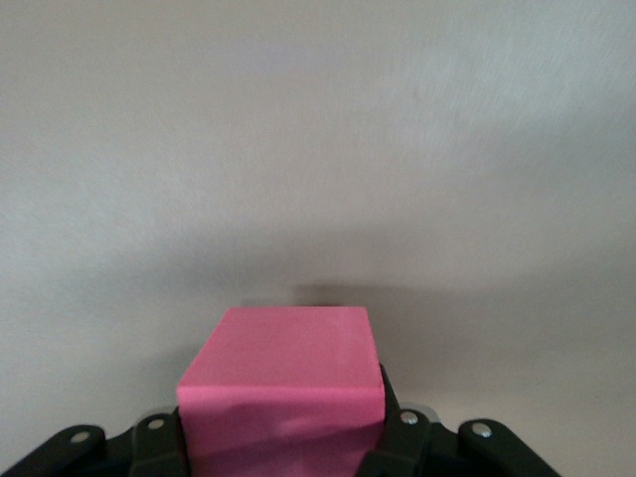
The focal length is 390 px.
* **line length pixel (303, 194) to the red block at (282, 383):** 10.3 cm.
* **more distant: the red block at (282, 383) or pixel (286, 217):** Pixel (286, 217).
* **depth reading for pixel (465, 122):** 17.5 cm.
